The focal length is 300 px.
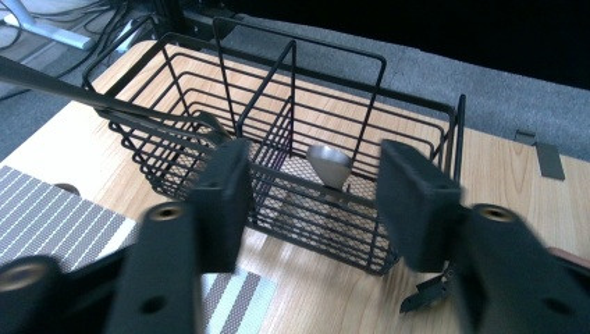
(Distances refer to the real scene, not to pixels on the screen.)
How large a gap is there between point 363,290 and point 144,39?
1558 mm

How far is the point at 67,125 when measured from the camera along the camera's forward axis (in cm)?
33.2

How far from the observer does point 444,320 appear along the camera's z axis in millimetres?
232

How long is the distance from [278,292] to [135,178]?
0.586 ft

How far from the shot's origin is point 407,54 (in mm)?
1421

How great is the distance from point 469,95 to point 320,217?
1296 millimetres

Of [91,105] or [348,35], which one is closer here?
[91,105]

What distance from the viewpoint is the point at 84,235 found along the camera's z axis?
0.865ft

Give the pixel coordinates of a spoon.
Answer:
[330,167]

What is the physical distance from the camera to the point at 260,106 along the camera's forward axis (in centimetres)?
35.1

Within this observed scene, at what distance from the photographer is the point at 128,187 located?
29.2 centimetres

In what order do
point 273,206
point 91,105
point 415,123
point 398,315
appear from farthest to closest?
point 415,123
point 273,206
point 398,315
point 91,105

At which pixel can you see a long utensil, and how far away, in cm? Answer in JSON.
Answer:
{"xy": [85, 98], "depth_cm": 15.9}

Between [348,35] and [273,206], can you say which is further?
[348,35]

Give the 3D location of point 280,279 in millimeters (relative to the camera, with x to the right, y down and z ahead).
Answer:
(-12, 91, 247)

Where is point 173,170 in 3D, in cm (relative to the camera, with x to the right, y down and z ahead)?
(-11.8, 0.3, 29.3)

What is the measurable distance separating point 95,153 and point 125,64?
0.14 meters

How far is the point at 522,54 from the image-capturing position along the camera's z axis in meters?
1.05

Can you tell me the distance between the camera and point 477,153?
0.32 metres
